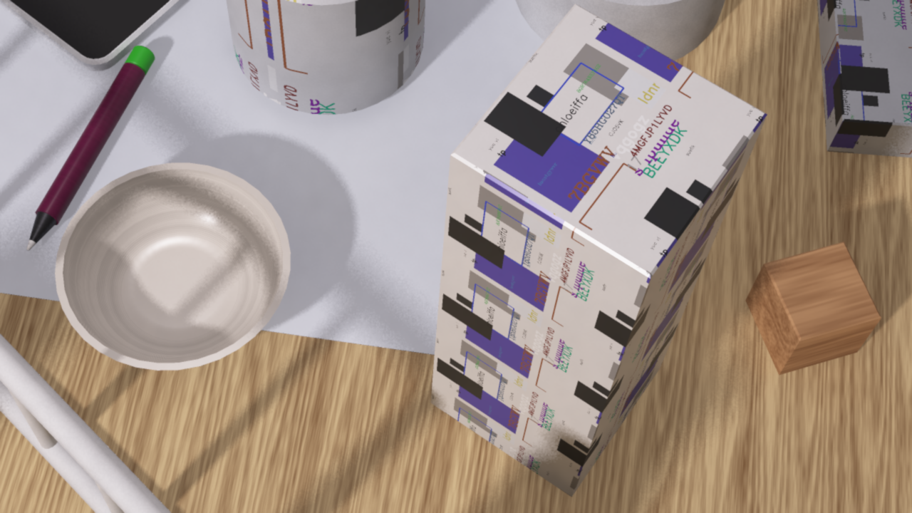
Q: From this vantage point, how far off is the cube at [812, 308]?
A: 22.9 in
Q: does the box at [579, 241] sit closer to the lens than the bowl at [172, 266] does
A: yes
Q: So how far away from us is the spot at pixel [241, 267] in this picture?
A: 24.0 in
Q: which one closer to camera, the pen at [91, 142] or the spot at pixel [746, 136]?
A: the spot at pixel [746, 136]
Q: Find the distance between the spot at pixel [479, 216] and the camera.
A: 17.4 in
